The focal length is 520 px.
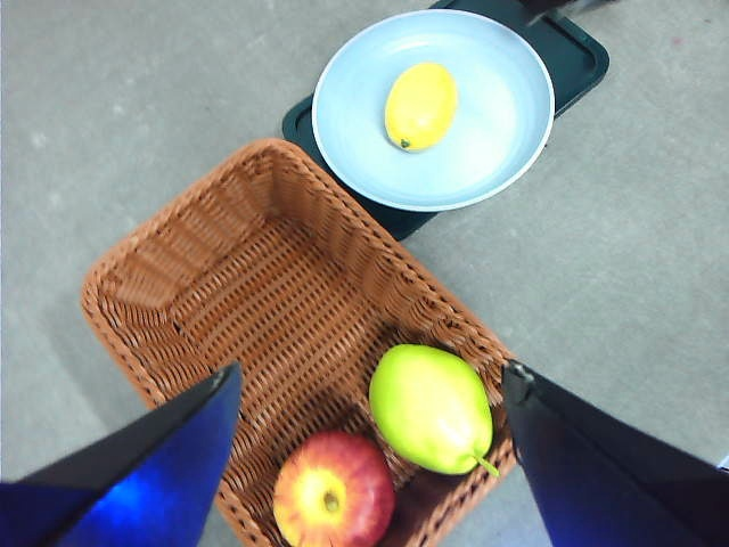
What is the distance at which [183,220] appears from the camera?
398 mm

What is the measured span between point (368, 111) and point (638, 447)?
0.44 m

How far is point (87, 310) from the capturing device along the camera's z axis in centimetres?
37.1

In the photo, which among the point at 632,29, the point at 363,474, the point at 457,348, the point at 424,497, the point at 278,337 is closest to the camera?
the point at 363,474

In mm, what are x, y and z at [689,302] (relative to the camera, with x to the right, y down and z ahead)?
(238, 21, 392)

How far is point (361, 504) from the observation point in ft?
0.98

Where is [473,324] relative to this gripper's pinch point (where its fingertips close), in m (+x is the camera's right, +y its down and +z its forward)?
(0.066, 0.006, 0.210)

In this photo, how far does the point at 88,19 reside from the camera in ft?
1.82

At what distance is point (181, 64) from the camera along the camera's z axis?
0.52 m

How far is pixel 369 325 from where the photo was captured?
0.40 m

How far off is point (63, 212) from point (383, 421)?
0.36 m

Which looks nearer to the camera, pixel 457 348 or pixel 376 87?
pixel 457 348

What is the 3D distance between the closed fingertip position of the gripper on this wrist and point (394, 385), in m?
0.19

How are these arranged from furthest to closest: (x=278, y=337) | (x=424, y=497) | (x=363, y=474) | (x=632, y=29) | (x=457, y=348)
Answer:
(x=632, y=29), (x=278, y=337), (x=457, y=348), (x=424, y=497), (x=363, y=474)

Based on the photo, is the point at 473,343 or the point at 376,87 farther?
the point at 376,87

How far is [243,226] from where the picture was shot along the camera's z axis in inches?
16.89

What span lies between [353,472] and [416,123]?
0.27 m

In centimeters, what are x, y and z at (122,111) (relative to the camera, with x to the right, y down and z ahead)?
(-24.5, -15.9, 50.8)

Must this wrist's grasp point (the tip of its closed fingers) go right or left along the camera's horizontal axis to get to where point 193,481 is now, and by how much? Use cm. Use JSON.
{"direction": "left", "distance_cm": 2.0}

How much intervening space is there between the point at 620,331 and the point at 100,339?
0.38 metres

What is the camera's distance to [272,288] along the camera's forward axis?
417 millimetres

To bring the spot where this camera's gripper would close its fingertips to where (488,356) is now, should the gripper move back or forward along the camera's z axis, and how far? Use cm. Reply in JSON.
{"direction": "forward", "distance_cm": 20.6}

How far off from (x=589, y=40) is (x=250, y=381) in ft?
1.38

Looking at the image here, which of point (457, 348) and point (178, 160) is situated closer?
point (457, 348)

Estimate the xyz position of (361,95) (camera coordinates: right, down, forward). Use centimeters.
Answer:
(-1.1, -16.5, 47.7)

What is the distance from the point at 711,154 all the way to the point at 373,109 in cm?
28.7

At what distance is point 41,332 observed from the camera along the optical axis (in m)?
0.44
